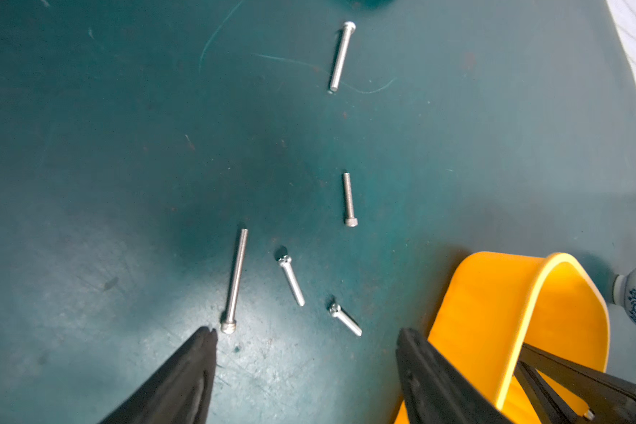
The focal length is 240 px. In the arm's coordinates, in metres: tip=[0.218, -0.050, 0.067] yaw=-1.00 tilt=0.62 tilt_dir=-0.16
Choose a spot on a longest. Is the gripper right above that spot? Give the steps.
Longest: at (234, 280)
Going straight down, the gripper lands at: (267, 292)
Gap right in the image ≈ -0.020 m
Gap up in the image ≈ 0.010 m
Image right, in the arm's axes = (cos(yaw), sin(yaw)) = (cos(-1.00), sin(-1.00)) = (0.540, -0.841)
Image up, in the arm's axes = (-sin(yaw), cos(yaw)) = (0.841, 0.540)
Move = gap right × image right + gap up × image up = -0.020 × (0.540, -0.841) + 0.010 × (0.841, 0.540) = (-0.002, 0.022) m
Goal = tip + move = (0.218, -0.050) + (-0.002, 0.022) = (0.216, -0.028) m
Length of the move = √((-0.002)² + 0.022²) = 0.022 m
Lined up (within 0.02 m)? 0.022 ≥ 0.02, so no
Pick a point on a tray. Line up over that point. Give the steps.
Tray: at (490, 296)
Going straight down, the gripper lands at: (267, 292)
Gap right in the image ≈ 0.159 m
Gap up in the image ≈ -0.014 m
Image right, in the arm's axes = (cos(yaw), sin(yaw)) = (cos(-1.00), sin(-1.00)) = (0.540, -0.841)
Image up, in the arm's axes = (-sin(yaw), cos(yaw)) = (0.841, 0.540)
Move = gap right × image right + gap up × image up = 0.159 × (0.540, -0.841) + (-0.014) × (0.841, 0.540) = (0.074, -0.141) m
Goal = tip + move = (0.218, -0.050) + (0.074, -0.141) = (0.292, -0.191) m
Length of the move = √(0.074² + (-0.141)²) = 0.159 m
Lined up before moving (within 0.02 m)? 0.159 ≥ 0.02, so no
